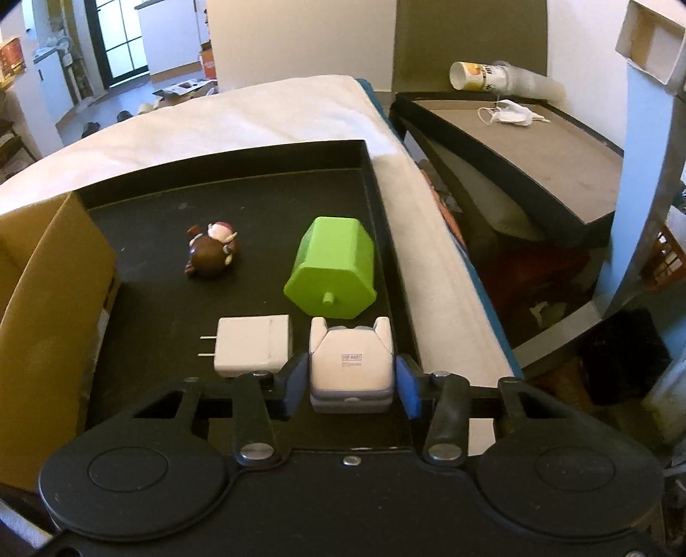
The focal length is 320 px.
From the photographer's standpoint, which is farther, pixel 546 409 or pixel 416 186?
pixel 416 186

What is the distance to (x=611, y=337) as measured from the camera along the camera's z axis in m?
0.39

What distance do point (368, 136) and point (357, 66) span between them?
4.032ft

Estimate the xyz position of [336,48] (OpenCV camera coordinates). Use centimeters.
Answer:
(-7.2, -104.7, 113.7)

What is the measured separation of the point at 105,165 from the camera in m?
0.34

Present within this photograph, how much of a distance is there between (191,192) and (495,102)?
1.785ft

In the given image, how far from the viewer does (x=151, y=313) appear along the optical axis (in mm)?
208

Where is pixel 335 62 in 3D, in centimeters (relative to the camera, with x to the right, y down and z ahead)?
(-7.5, -100.4, 119.5)

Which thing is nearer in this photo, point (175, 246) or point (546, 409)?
point (546, 409)

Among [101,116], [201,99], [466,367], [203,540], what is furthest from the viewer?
[101,116]

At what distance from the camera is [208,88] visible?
116.9 centimetres

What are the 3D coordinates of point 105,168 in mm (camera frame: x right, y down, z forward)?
(-360, -169, 339)

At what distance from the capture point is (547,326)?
47.7 centimetres

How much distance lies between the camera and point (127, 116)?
4.358 ft

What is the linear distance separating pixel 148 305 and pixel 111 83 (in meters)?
3.38

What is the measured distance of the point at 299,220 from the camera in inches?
10.41

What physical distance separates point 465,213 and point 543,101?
49.0 centimetres

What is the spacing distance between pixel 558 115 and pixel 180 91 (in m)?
1.44

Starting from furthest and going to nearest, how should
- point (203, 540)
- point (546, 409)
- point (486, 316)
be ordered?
point (486, 316) → point (546, 409) → point (203, 540)

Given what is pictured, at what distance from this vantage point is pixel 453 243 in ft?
0.80

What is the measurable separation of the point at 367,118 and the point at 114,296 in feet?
1.11

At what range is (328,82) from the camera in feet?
1.48
